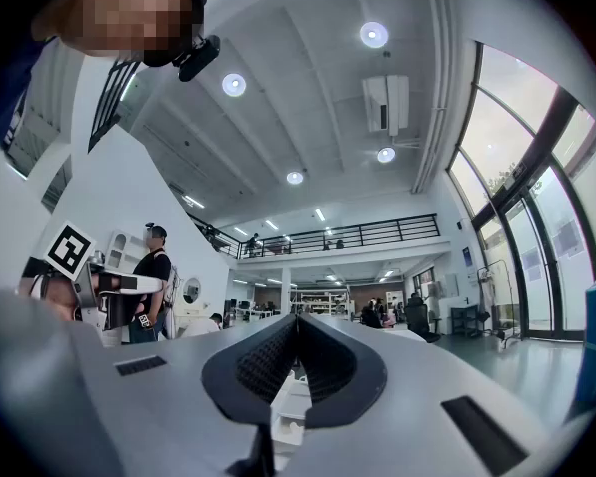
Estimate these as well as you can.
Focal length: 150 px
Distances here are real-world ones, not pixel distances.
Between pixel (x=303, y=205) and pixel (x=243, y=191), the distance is 2.7 metres.
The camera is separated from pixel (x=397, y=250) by 3.8 metres.
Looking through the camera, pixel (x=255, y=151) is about 4.7 metres away.
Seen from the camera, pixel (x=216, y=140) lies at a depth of 4.2 metres.
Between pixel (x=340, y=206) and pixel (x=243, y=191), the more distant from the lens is pixel (x=243, y=191).
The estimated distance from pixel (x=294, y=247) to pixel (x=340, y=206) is 2.2 metres.
